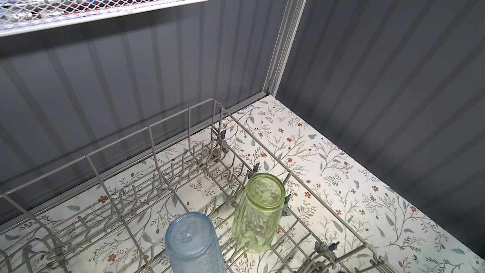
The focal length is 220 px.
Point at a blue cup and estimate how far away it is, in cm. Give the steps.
Location: (192, 245)
Edge pixels: (172, 269), (221, 254)
Span in pixels = √((221 - 172)² + (269 - 254)²) = 51 px
Actual span ≈ 6.6 cm
Distance from the camera = focal length · actual span / span in pixels = 220 · 6.6 / 51 = 28.5 cm
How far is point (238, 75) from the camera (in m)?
0.654
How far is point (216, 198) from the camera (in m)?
0.507
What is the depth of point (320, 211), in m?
0.525
